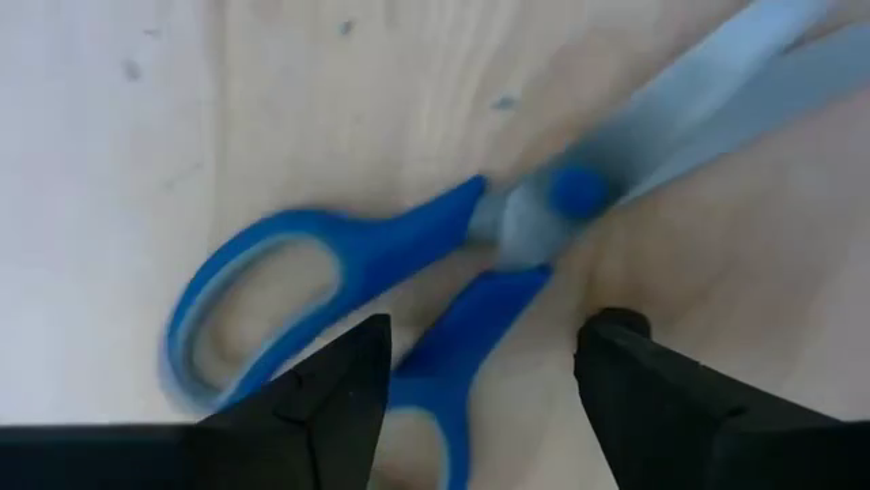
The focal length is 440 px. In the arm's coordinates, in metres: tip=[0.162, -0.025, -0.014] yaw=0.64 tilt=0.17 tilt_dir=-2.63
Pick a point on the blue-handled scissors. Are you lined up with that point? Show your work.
Blue-handled scissors: pixel (407, 270)
Going straight down, the gripper lands at: (479, 326)
Gap right in the image: about -0.017 m
Gap up in the image: about 0.016 m
Image right, in the arm's axes = (cos(yaw), sin(yaw)) = (cos(0.64), sin(0.64)) = (0.802, 0.597)
Image up, in the arm's axes = (-sin(yaw), cos(yaw)) = (-0.597, 0.802)
Move = gap right * image right + gap up * image up = -0.017 * (0.802, 0.597) + 0.016 * (-0.597, 0.802) = (-0.023, 0.003) m
New position = tip + move = (0.162, -0.025) + (-0.023, 0.003) = (0.139, -0.022) m
Distance to move = sqrt((-0.023)^2 + 0.003^2) = 0.023 m
Lined up (within 0.02 m)? 0.023 >= 0.02, so no
